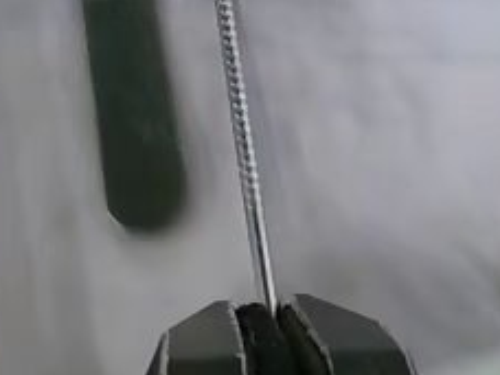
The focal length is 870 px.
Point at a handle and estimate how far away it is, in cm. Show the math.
Location: (137, 117)
Edge pixels: (98, 113), (171, 103)
Span in the image = sqrt((171 - 98)**2 + (113 - 103)**2) = 74 px
Physical span ~ 1.1 cm
Distance from the camera = focal length * physical span / span in the image = 870 * 1.1 / 74 = 12.9 cm
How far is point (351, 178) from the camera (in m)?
0.120
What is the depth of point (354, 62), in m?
0.124
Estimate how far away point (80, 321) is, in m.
0.121
